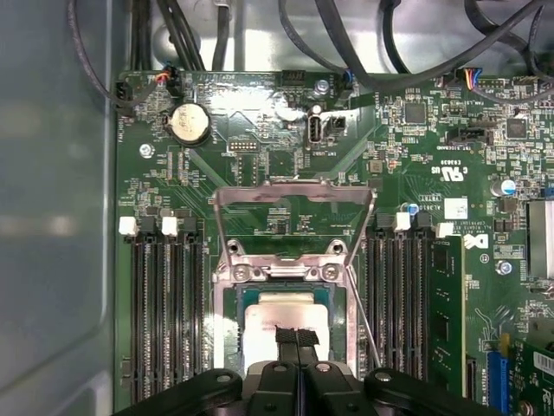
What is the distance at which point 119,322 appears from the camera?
18.2 cm

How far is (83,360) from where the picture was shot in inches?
6.14

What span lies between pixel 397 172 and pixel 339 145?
0.117 ft

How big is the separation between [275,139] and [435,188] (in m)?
0.093

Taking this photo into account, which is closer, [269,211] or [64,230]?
[64,230]

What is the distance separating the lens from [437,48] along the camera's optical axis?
0.207 m

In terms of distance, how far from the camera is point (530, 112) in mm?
194

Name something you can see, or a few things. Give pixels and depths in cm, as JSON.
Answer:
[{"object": "green motherboard", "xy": [260, 139], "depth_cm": 18.8}, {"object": "small flat square cpu", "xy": [269, 316], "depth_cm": 17.7}, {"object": "dark metal-framed socket", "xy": [232, 273], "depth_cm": 18.1}]

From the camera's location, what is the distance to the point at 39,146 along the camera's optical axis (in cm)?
12.7

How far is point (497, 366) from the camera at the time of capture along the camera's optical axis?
182 millimetres

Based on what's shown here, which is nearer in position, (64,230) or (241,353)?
(64,230)

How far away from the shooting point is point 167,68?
169 mm

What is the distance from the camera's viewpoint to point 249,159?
0.188 meters

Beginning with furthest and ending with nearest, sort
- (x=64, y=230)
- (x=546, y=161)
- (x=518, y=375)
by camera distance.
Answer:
(x=546, y=161)
(x=518, y=375)
(x=64, y=230)

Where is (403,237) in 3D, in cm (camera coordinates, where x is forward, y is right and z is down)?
(18.3, 6.9, 1.3)

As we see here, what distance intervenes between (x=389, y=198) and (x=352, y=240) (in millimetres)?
31

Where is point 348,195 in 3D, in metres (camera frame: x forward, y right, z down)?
(0.188, 0.040, -0.010)

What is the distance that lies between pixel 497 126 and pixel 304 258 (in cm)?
13.3
